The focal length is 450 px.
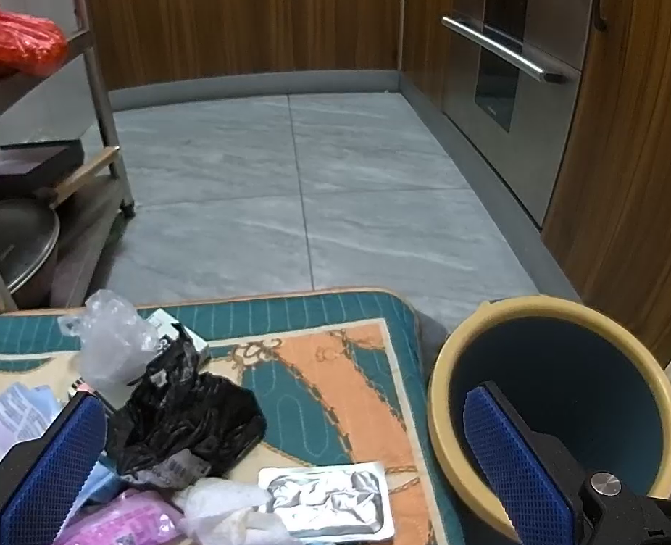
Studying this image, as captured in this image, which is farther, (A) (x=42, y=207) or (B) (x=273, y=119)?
(B) (x=273, y=119)

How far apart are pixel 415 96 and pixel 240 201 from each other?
2.644ft

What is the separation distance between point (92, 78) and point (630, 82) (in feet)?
3.14

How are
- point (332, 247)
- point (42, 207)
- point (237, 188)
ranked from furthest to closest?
point (237, 188), point (332, 247), point (42, 207)

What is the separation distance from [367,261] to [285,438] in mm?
568

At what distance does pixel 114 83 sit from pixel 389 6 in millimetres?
1088

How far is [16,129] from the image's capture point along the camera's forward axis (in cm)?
93.8

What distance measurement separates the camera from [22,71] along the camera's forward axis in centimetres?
44.9

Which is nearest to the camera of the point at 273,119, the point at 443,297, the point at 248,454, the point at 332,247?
the point at 248,454

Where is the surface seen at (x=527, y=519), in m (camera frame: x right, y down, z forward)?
(0.041, 0.050, 0.076)

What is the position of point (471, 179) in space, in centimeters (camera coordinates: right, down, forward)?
(35.8, -24.0, 111.2)

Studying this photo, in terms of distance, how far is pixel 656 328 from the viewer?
0.48 m

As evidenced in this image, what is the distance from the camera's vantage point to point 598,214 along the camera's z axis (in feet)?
1.99

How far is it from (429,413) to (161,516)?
218mm

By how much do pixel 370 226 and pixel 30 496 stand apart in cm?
93.4

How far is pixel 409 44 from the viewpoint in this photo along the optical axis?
144.3 cm

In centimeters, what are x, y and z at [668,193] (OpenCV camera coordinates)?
(43.2, -9.8, 44.9)

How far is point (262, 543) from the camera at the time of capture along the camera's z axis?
0.24 m

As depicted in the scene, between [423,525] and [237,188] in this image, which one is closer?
[423,525]

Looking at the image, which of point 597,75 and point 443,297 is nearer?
point 597,75

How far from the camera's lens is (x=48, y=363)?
0.38 metres

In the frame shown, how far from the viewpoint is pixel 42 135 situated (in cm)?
109.8

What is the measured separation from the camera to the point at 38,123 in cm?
107.1
